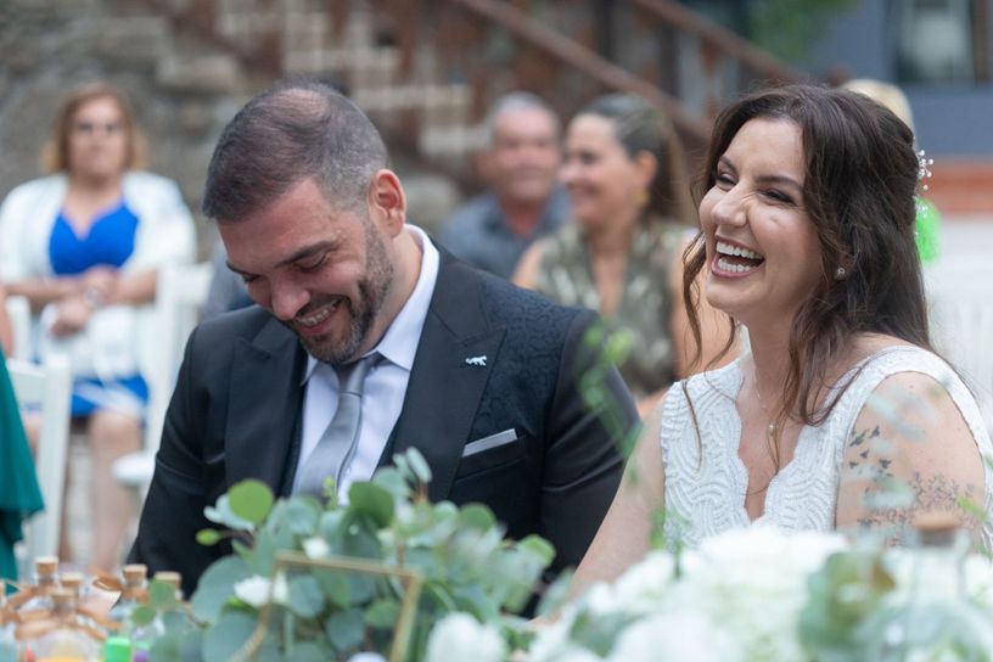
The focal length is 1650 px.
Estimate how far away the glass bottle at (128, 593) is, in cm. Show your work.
Endpoints: (138, 564), (121, 628)
Physical size ≈ 8.0 cm
Size in pixels = √((138 − 121)² + (628 − 564)²) = 66 px
Distance = focal length × physical size ÷ size in pixels = 1650 × 8.0 ÷ 66 = 200.0 cm
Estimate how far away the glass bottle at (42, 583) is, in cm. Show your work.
Endpoints: (53, 556), (32, 612)
Physical size ≈ 7.6 cm
Size in pixels = √((53 − 32)² + (612 − 556)²) = 60 px
Distance = focal length × physical size ÷ size in pixels = 1650 × 7.6 ÷ 60 = 209.0 cm
